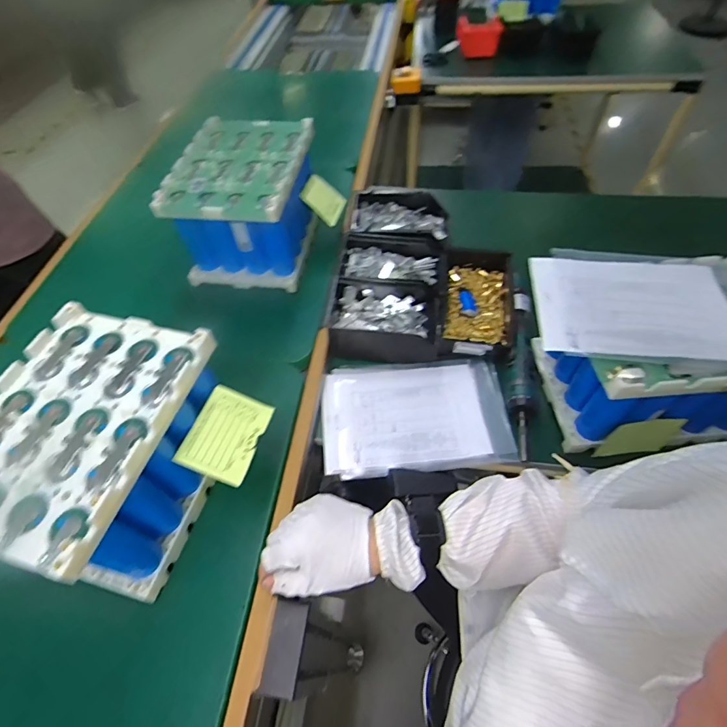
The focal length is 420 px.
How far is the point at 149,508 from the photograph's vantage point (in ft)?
1.356

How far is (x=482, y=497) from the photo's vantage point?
17.07 inches

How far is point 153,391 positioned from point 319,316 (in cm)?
29.0

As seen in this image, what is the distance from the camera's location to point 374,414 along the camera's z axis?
0.589 metres

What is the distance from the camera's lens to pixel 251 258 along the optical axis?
2.145 feet

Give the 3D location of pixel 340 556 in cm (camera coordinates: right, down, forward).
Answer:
(-2.2, 18.7, 40.7)

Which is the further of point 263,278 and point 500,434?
point 263,278

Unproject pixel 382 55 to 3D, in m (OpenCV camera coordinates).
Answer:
(0.055, -0.900, 1.229)

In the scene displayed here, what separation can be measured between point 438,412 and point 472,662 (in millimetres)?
292

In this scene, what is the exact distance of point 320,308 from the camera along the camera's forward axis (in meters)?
0.651

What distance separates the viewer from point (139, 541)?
0.413 metres

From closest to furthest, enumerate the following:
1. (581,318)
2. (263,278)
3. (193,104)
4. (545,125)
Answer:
(581,318) < (263,278) < (193,104) < (545,125)

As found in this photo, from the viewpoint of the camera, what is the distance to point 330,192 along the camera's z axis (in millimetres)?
735

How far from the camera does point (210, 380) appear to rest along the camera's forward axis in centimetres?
46.2

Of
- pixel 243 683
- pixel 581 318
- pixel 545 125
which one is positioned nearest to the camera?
pixel 243 683

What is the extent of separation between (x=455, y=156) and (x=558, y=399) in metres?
2.012

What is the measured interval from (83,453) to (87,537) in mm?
78

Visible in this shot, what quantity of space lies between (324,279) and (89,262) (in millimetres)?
517

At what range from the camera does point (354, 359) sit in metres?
0.638

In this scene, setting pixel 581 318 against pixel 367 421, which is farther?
pixel 367 421

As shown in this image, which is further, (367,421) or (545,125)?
(545,125)

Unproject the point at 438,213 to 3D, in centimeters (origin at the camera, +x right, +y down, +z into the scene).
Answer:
(13.7, -27.3, 76.6)

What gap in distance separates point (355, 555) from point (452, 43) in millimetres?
1581
